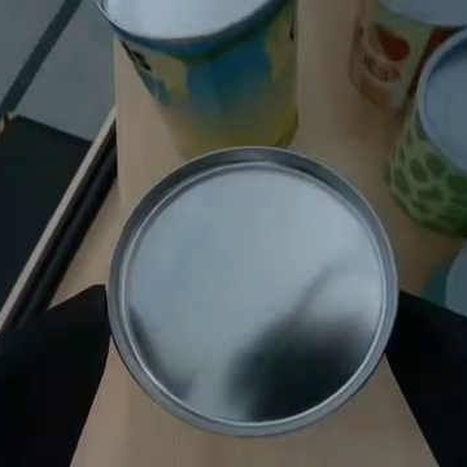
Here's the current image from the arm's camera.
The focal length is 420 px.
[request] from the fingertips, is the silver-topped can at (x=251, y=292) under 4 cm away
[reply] Yep.
